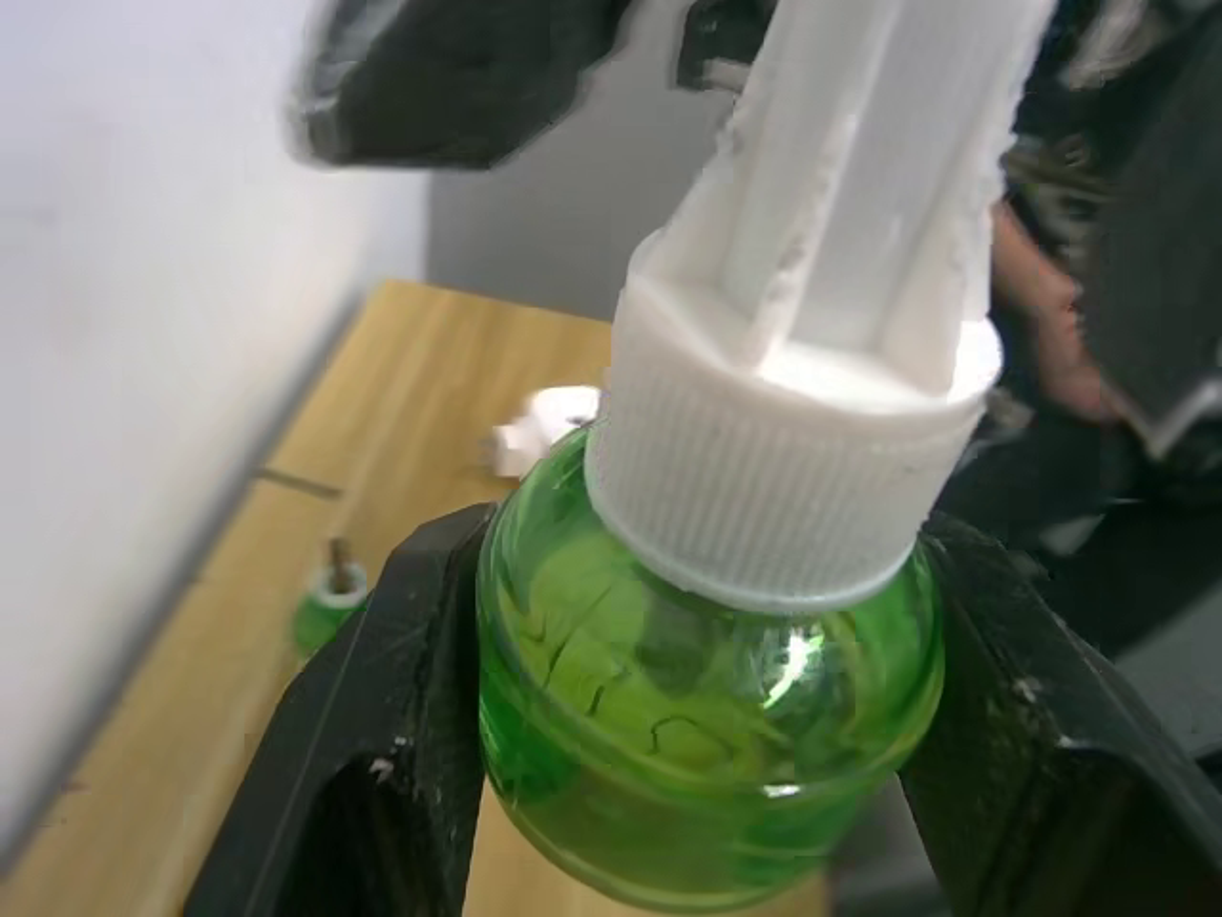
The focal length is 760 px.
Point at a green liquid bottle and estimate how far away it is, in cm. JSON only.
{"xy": [684, 746], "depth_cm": 6.0}
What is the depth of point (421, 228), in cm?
62.5
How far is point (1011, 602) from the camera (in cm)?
6.8
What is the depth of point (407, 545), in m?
0.076
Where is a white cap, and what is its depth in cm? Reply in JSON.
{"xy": [808, 352], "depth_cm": 5.4}
